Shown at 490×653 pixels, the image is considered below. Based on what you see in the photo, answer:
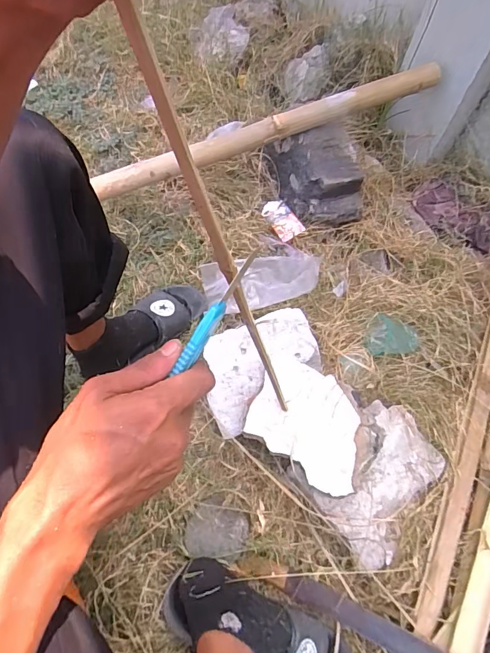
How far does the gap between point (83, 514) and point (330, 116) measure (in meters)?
0.786

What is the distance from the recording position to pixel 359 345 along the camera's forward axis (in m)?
0.759

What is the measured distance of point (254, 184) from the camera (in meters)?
0.859

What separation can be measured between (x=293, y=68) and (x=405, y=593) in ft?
3.623

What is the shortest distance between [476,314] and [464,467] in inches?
10.84

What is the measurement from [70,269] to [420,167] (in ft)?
2.759

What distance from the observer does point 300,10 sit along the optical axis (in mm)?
1072

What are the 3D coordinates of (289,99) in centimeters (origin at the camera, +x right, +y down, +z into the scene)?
(11.2, -57.8, 99.1)

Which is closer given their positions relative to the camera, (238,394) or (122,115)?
(238,394)

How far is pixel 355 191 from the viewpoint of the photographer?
82.4 cm

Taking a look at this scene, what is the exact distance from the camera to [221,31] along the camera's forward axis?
40.63 inches

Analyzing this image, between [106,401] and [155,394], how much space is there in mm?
29

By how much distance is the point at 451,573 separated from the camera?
61.7cm

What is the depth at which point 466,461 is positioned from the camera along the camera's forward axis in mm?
645

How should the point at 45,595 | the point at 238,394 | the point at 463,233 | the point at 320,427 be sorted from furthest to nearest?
the point at 463,233 > the point at 238,394 > the point at 320,427 > the point at 45,595

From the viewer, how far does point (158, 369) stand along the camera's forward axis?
267 mm

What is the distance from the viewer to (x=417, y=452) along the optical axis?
2.085 ft

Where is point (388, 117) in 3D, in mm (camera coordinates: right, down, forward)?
(319, -468, 892)

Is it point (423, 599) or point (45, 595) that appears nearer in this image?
point (45, 595)

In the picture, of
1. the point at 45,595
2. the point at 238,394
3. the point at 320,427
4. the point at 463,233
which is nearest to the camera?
the point at 45,595

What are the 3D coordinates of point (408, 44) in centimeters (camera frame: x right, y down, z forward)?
(35.4, -61.5, 85.7)

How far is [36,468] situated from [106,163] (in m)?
0.864

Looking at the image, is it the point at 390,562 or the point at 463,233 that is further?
the point at 463,233
